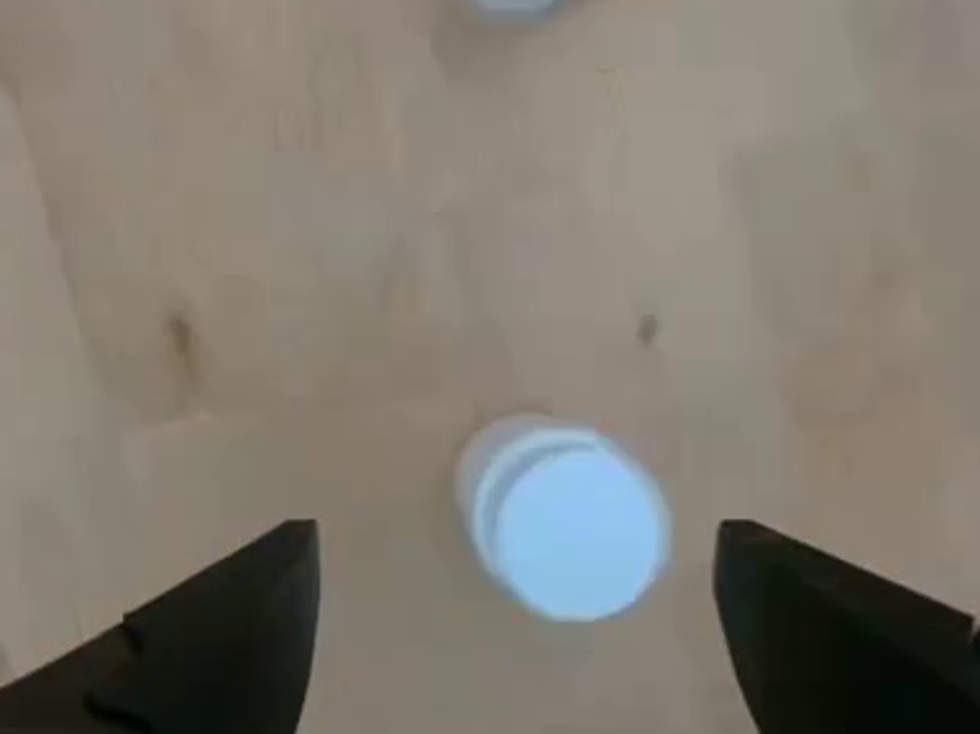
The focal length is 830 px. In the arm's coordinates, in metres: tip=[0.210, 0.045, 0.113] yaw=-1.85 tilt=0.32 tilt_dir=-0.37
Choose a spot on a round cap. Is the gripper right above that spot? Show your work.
Round cap: at (579, 510)
Going straight down, the gripper lands at: (461, 460)
Error right in the picture ≈ 0.020 m
Error up in the picture ≈ -0.003 m
Picture right, in the arm's axes = (cos(yaw), sin(yaw)) = (cos(-1.85), sin(-1.85)) = (-0.276, -0.961)
Picture up, in the arm's axes = (-sin(yaw), cos(yaw)) = (0.961, -0.276)
Move = error right × picture right + error up × picture up = 0.020 × (-0.276, -0.961) + (-0.003) × (0.961, -0.276) = (-0.008, -0.018) m
Target = tip + move = (0.210, 0.045) + (-0.008, -0.018) = (0.202, 0.027) m
Distance to move = √((-0.008)² + (-0.018)²) = 0.01970 m
Lined up (within 0.02 m)? 0.01970 < 0.02, so yes
